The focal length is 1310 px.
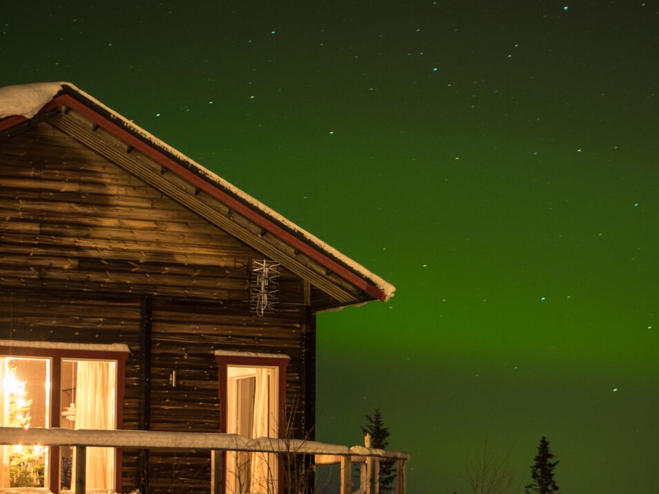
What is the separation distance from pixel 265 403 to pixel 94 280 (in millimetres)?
3331

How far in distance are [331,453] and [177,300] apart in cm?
411

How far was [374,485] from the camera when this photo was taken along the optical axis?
60.2 ft

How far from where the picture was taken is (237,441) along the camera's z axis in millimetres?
17195

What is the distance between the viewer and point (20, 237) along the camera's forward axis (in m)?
19.5

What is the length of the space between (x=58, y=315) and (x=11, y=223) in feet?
4.99

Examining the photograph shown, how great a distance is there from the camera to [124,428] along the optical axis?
2002cm

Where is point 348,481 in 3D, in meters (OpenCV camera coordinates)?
(0.26, 3.15, 17.59)

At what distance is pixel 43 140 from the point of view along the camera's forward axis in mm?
19794

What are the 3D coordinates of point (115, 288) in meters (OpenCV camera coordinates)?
(-3.21, 0.62, 19.89)

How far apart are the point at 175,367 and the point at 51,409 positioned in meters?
1.95

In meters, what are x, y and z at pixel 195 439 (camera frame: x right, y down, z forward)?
(-1.75, 2.52, 17.26)

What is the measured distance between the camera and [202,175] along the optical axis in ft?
65.1

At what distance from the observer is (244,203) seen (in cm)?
1999

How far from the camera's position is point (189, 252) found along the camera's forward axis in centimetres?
2035

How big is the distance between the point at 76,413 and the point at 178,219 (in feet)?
11.5

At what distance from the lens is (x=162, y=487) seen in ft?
65.1

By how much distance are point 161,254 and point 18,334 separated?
2419 millimetres
